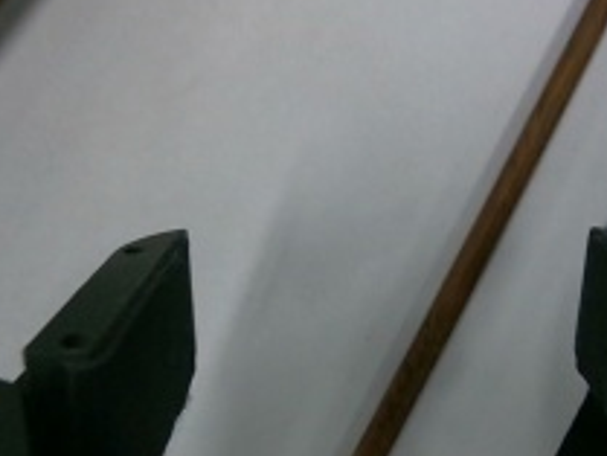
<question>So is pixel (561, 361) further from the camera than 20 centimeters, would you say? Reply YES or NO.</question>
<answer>NO</answer>
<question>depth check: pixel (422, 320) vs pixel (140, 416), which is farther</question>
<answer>pixel (422, 320)</answer>
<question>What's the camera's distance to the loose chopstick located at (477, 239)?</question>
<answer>approx. 12.7 centimeters</answer>
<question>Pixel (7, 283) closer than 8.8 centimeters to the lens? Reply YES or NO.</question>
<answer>NO</answer>
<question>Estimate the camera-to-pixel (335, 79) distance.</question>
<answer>approx. 12.7 centimeters</answer>
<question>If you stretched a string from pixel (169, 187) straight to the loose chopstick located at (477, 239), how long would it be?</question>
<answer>approx. 6.4 centimeters</answer>
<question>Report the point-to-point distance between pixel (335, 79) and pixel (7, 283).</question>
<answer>approx. 8.1 centimeters</answer>
